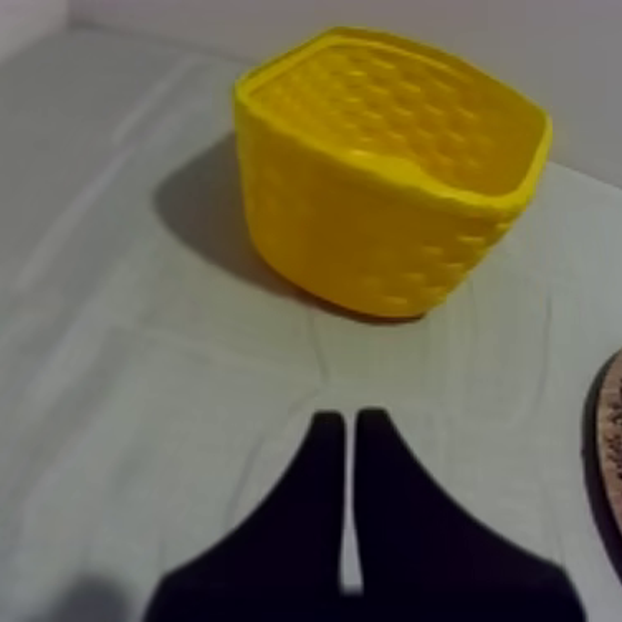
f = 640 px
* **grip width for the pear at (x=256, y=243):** can't see any pear
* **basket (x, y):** (x=364, y=240)
